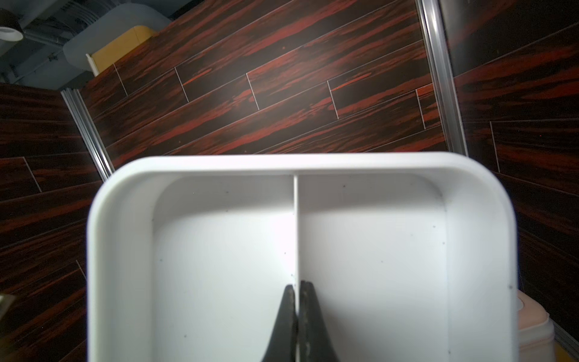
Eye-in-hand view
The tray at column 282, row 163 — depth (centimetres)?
8.0
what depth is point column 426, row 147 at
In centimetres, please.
60.2
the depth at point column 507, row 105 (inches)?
15.1
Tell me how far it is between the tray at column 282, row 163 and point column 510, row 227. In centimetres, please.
9.1
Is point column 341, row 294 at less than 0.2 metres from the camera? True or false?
true
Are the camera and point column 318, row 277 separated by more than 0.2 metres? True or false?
false
